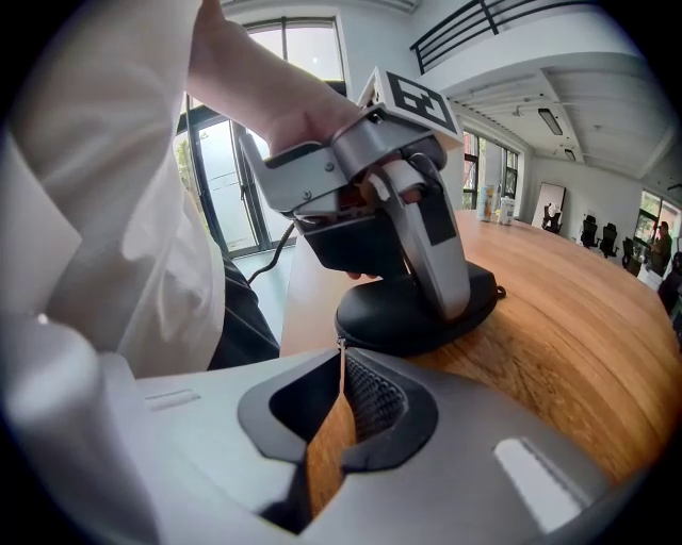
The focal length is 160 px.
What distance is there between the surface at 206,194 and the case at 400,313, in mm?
3009
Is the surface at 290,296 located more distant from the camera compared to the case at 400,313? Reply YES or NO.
YES
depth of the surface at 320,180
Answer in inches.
4.1
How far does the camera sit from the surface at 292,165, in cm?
10.0
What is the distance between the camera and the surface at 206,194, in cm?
189.8
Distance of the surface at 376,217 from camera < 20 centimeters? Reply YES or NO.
YES
